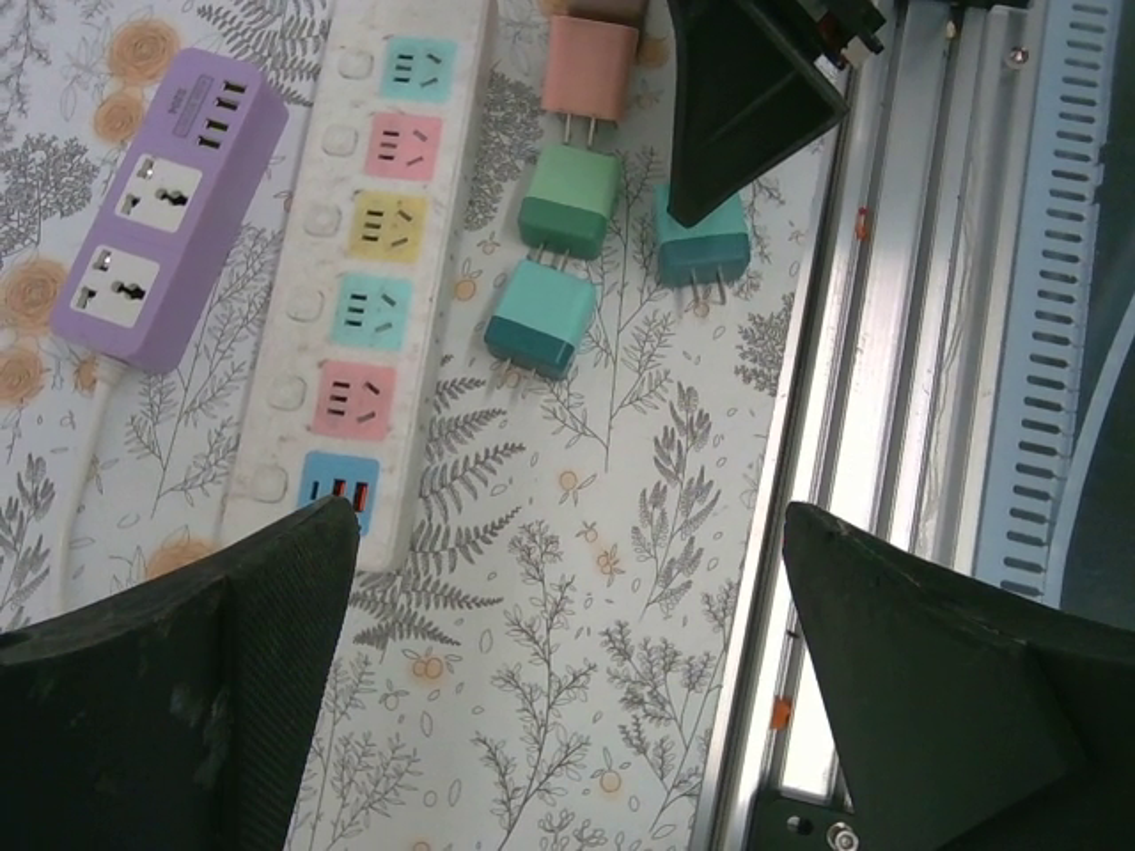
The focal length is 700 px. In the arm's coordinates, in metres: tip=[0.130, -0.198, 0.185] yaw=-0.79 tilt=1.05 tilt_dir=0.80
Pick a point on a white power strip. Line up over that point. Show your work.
White power strip: at (382, 266)
Going straight down, the gripper lands at: (585, 534)
Error right in the picture ~ -0.092 m
Error up in the picture ~ 0.121 m
Picture right, in the arm's axes = (cos(yaw), sin(yaw)) = (cos(-0.79), sin(-0.79)) = (0.704, -0.710)
Picture up, in the arm's axes = (-sin(yaw), cos(yaw)) = (0.710, 0.704)
Move = error right * picture right + error up * picture up = -0.092 * (0.704, -0.710) + 0.121 * (0.710, 0.704) = (0.021, 0.151) m
New position = tip + move = (0.130, -0.198) + (0.021, 0.151) = (0.151, -0.047) m
Length of the move = sqrt(0.021**2 + 0.151**2) = 0.152 m
Lined up before moving (within 0.02 m)? 0.152 >= 0.02, so no
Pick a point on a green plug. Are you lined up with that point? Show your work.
Green plug: at (568, 197)
Going straight down, the gripper lands at: (585, 534)
Error right in the picture ~ -0.006 m
Error up in the picture ~ 0.157 m
Picture right, in the arm's axes = (cos(yaw), sin(yaw)) = (cos(-0.79), sin(-0.79)) = (0.704, -0.710)
Picture up, in the arm's axes = (-sin(yaw), cos(yaw)) = (0.710, 0.704)
Move = error right * picture right + error up * picture up = -0.006 * (0.704, -0.710) + 0.157 * (0.710, 0.704) = (0.107, 0.115) m
New position = tip + move = (0.130, -0.198) + (0.107, 0.115) = (0.237, -0.083) m
Length of the move = sqrt(0.107**2 + 0.115**2) = 0.157 m
Lined up (within 0.02 m)? 0.157 >= 0.02, so no
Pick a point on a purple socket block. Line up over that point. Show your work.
Purple socket block: at (151, 240)
Going straight down, the gripper lands at: (585, 534)
Error right in the picture ~ -0.204 m
Error up in the picture ~ 0.136 m
Picture right, in the arm's axes = (cos(yaw), sin(yaw)) = (cos(-0.79), sin(-0.79)) = (0.704, -0.710)
Picture up, in the arm's axes = (-sin(yaw), cos(yaw)) = (0.710, 0.704)
Move = error right * picture right + error up * picture up = -0.204 * (0.704, -0.710) + 0.136 * (0.710, 0.704) = (-0.047, 0.241) m
New position = tip + move = (0.130, -0.198) + (-0.047, 0.241) = (0.083, 0.043) m
Length of the move = sqrt((-0.047)**2 + 0.241**2) = 0.246 m
Lined up before moving (within 0.02 m)? 0.246 >= 0.02, so no
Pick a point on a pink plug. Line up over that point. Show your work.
Pink plug: at (594, 73)
Going straight down, the gripper lands at: (585, 534)
Error right in the picture ~ 0.007 m
Error up in the picture ~ 0.219 m
Picture right, in the arm's axes = (cos(yaw), sin(yaw)) = (cos(-0.79), sin(-0.79)) = (0.704, -0.710)
Picture up, in the arm's axes = (-sin(yaw), cos(yaw)) = (0.710, 0.704)
Move = error right * picture right + error up * picture up = 0.007 * (0.704, -0.710) + 0.219 * (0.710, 0.704) = (0.160, 0.149) m
New position = tip + move = (0.130, -0.198) + (0.160, 0.149) = (0.290, -0.049) m
Length of the move = sqrt(0.160**2 + 0.149**2) = 0.219 m
Lined up before moving (within 0.02 m)? 0.219 >= 0.02, so no
